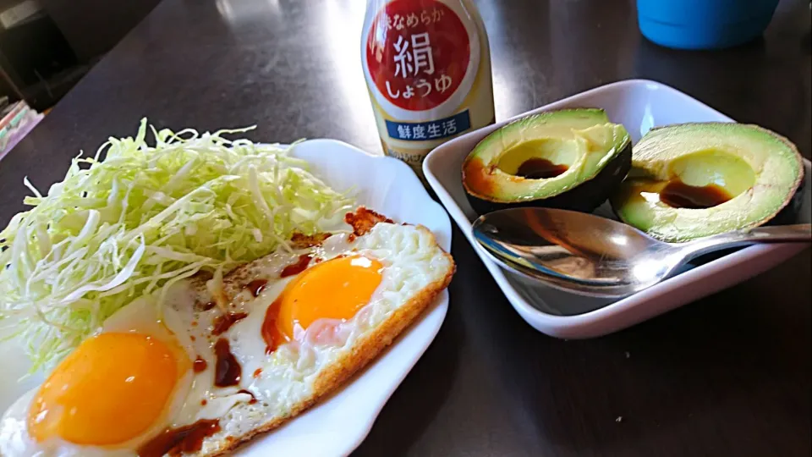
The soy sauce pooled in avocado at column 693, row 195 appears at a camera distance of 0.364 meters.
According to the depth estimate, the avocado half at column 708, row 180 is 0.364 meters from the camera.
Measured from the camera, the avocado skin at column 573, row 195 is 0.365 meters away.
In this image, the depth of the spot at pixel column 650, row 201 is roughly 0.363 meters.
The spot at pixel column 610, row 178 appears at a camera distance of 0.367 meters.
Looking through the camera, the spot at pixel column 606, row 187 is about 0.369 meters away.
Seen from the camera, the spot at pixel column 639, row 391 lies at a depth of 0.338 meters.
